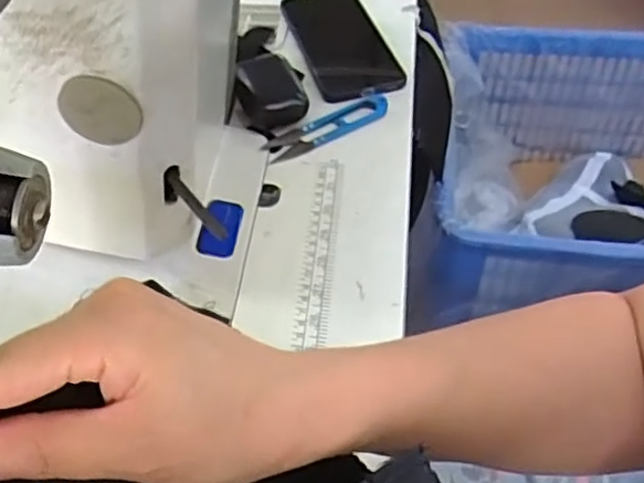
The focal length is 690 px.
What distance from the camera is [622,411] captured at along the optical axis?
338 mm

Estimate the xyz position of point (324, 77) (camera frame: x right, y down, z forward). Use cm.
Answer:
(0.2, -15.2, 64.1)

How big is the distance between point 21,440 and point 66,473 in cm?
1.8

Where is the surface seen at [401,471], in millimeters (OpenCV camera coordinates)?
(27, 78, 237)

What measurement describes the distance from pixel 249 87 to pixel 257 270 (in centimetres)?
20.6

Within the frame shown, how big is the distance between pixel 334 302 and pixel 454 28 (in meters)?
0.752

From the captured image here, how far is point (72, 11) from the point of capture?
32.5 cm

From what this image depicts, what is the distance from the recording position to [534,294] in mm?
836

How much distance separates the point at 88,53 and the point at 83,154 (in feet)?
0.251

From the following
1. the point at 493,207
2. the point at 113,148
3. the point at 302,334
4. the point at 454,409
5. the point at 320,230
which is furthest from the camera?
the point at 493,207

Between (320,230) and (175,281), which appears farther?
(320,230)

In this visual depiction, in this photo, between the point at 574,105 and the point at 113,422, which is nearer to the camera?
the point at 113,422

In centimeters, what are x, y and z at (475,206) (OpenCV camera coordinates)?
(23.8, -5.5, 109.5)

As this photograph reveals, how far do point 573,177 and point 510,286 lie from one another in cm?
39.4

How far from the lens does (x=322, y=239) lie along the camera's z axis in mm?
514

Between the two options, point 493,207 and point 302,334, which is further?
point 493,207

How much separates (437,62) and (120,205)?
15.53 inches

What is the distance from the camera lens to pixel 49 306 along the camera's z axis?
1.458ft

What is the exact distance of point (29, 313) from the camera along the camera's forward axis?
0.438 meters

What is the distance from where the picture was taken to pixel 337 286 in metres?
0.489

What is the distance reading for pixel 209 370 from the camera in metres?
0.219

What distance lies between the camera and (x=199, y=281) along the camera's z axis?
47.7 centimetres

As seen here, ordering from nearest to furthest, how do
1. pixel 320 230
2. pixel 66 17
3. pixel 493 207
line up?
pixel 66 17
pixel 320 230
pixel 493 207
